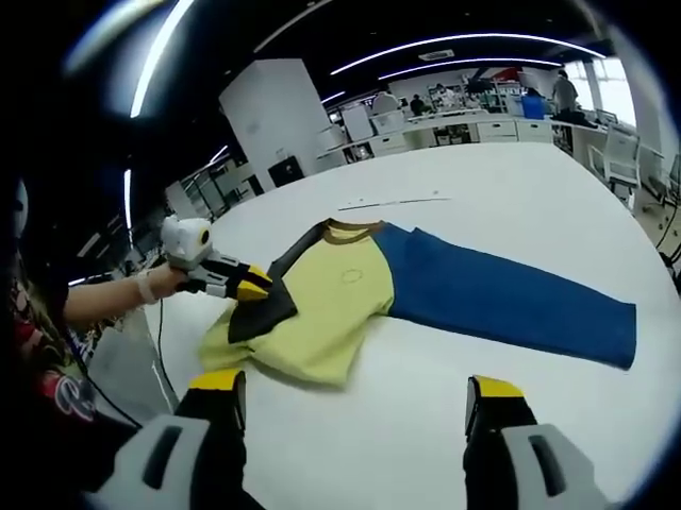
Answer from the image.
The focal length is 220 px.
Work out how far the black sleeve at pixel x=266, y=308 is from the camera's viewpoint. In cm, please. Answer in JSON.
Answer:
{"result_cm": 30.3}
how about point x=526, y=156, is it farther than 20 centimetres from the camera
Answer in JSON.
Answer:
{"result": true}
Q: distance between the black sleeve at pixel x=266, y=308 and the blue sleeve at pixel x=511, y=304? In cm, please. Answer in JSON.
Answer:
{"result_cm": 31.2}
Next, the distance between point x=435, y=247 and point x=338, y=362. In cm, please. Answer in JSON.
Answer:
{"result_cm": 20.6}
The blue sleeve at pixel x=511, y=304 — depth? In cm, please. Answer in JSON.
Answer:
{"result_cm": 19.2}
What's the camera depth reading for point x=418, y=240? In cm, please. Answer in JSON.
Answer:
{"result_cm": 32.4}
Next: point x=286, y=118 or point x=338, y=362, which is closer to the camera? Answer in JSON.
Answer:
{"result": "point x=338, y=362"}
